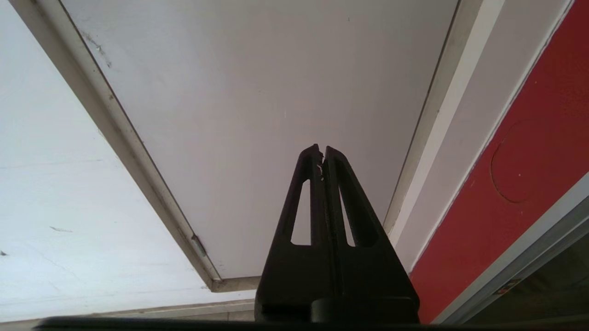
Estimate how far from the lens the red wall strip located at (528, 160) is. Roughly is fine.
=> ~463 millimeters.
Distance of point (526, 274) from the lens? Roughly is fine.
=> ~570 millimeters.
which one is more distant point (80, 133) or point (115, 236)
=> Point (115, 236).
Estimate how far from the lens point (212, 17) is. Roughly is fine.
=> ~393 millimeters.
What's the camera depth reading for point (79, 279)? Roughly is fine.
=> ~870 millimeters.
